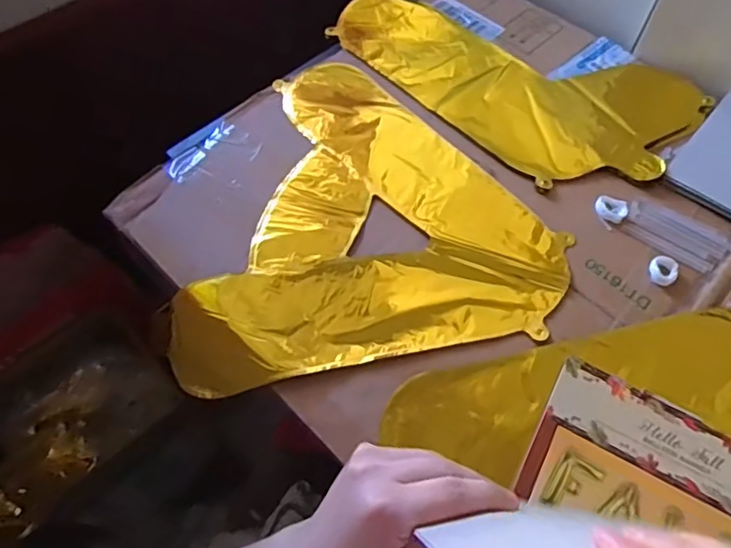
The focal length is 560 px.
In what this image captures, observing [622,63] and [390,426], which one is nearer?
[390,426]

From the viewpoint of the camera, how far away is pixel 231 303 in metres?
0.506

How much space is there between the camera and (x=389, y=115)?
62.4cm

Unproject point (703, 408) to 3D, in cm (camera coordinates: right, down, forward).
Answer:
(27.4, 10.9, 46.3)

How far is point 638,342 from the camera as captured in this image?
48.7 centimetres

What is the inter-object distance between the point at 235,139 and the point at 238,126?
0.019 metres

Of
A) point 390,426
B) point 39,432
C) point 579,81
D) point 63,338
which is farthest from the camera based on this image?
point 63,338

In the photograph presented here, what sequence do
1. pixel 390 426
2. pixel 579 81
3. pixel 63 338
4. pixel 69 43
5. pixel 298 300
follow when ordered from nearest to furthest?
pixel 390 426
pixel 298 300
pixel 579 81
pixel 69 43
pixel 63 338

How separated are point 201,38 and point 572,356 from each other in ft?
2.886

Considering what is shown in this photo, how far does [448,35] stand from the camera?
2.263 feet

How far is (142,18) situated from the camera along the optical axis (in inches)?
35.06

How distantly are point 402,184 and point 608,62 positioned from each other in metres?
0.320

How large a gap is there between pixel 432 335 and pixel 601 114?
1.077 ft

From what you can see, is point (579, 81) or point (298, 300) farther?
point (579, 81)

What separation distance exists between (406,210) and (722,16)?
0.397m

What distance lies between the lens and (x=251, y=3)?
3.444 feet

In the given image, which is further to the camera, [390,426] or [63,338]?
[63,338]

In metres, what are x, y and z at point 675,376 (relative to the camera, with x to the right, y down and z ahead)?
(0.258, 0.085, 0.475)

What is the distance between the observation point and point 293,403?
45.9cm

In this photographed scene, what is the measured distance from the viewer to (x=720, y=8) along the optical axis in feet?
1.908

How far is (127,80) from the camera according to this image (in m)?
0.929

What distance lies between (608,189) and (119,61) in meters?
0.766

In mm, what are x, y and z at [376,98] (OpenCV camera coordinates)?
(12, -201, 634)
